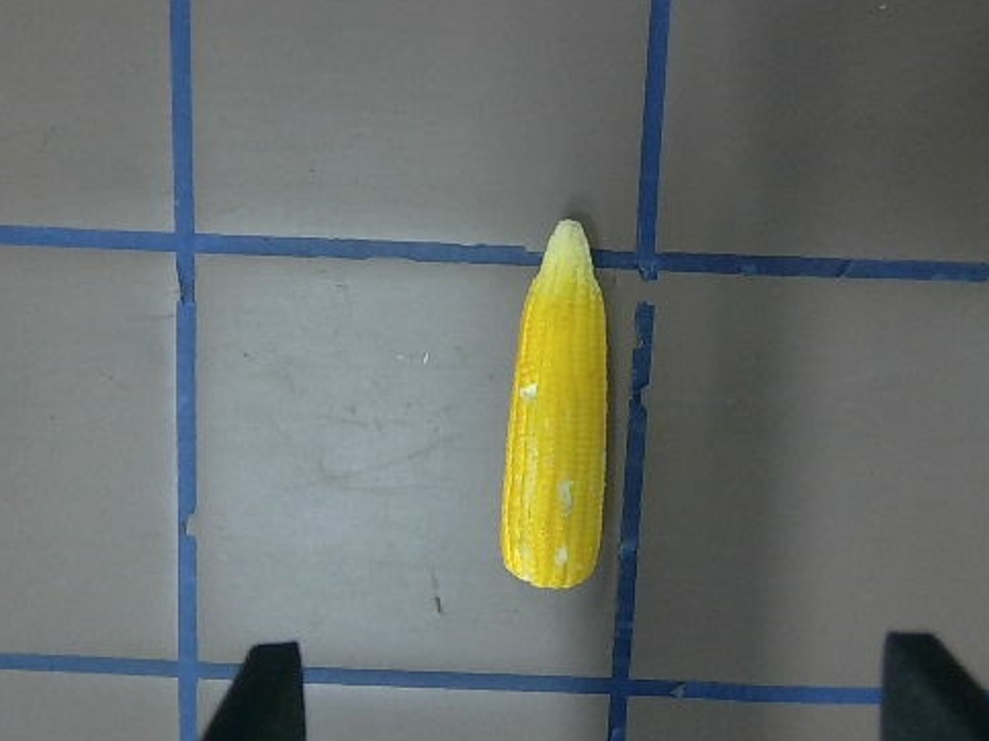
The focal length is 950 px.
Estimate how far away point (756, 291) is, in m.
0.489
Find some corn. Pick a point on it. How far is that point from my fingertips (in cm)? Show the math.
Where the fingertips would meet: at (585, 661), depth ≈ 16.0 cm
Corn: at (553, 490), depth ≈ 45.5 cm
Forward = object depth − fingertip depth = 45.5 − 16.0 = 29.5 cm
Right of the fingertips ≈ 0.8 cm
Down from the fingertips ≈ 2.4 cm
Distance = √(forward² + right² + down²) = √(29.5² + 0.8² + 2.4²) = 29.6 cm
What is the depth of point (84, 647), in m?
0.523
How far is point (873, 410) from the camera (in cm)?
49.8
